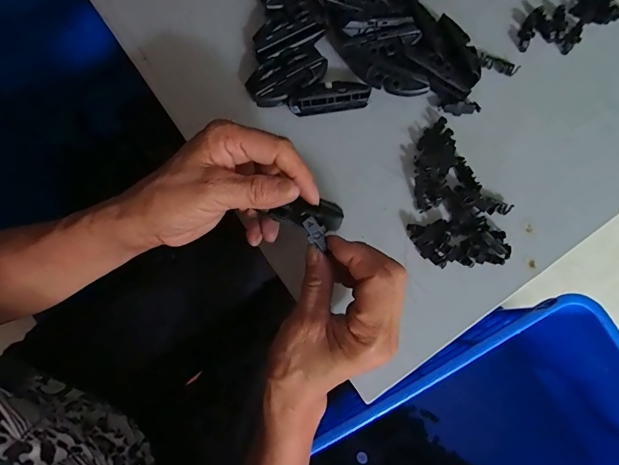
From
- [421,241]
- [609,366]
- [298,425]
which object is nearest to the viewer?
[298,425]

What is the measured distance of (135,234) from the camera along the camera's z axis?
0.851 feet

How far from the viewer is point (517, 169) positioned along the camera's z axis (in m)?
0.345

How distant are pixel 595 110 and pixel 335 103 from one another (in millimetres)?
232

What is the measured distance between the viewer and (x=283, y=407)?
0.263 metres

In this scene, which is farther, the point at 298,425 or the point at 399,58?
the point at 399,58

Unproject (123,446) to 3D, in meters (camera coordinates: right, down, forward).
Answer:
(-0.173, 0.199, 0.370)

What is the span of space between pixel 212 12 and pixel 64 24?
0.576 meters

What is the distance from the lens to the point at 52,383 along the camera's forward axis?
1.353 feet

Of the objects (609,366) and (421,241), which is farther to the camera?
(609,366)

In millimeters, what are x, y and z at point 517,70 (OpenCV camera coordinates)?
(187, -146, 359)

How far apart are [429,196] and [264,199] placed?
15.3cm

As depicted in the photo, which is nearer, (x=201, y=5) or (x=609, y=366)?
(x=201, y=5)

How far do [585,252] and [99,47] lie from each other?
114.4 cm

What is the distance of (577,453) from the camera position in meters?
0.699

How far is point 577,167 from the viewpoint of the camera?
346 millimetres

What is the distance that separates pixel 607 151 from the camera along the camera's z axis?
346 mm

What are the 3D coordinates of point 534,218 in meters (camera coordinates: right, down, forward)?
(0.190, -0.012, 0.337)

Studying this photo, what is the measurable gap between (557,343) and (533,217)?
485mm

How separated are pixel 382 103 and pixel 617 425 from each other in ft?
2.211

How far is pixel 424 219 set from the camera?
33.6 centimetres

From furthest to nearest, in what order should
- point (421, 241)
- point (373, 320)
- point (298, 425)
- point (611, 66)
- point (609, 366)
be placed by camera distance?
point (609, 366) → point (611, 66) → point (421, 241) → point (298, 425) → point (373, 320)

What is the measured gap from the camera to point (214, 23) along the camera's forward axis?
1.290 ft
